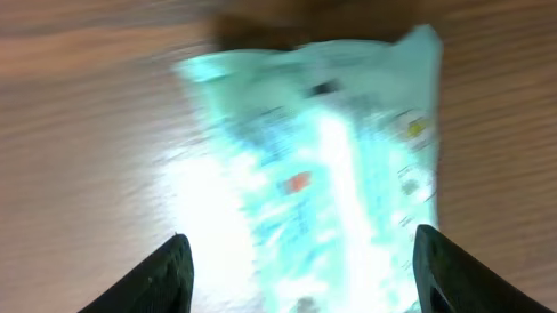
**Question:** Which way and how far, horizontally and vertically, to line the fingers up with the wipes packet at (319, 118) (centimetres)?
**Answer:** 0.8 to the right; 2.4 up

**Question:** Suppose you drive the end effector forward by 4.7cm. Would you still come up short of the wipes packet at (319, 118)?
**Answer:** No

